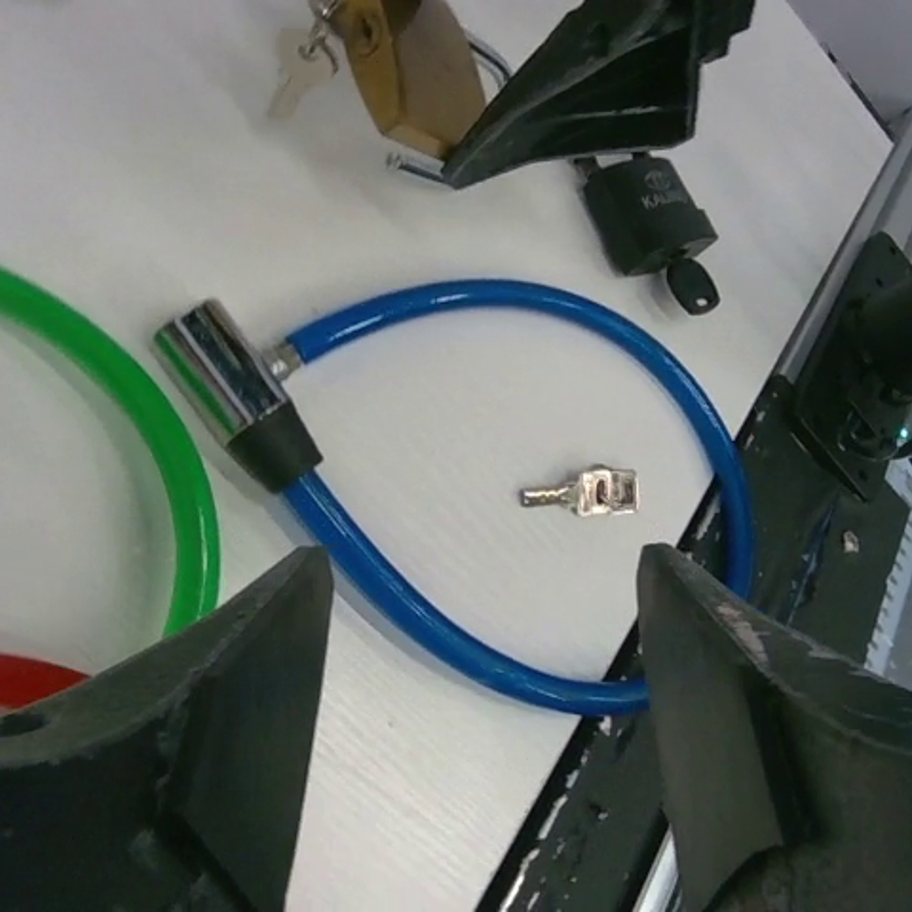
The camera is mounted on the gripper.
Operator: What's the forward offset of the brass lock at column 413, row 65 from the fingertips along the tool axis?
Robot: Roughly 0.168 metres.
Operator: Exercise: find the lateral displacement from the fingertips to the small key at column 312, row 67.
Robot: Left 0.069 metres.
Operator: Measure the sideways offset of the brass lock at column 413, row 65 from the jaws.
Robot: Left 0.022 metres.
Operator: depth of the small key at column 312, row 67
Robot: Roughly 0.323 metres.
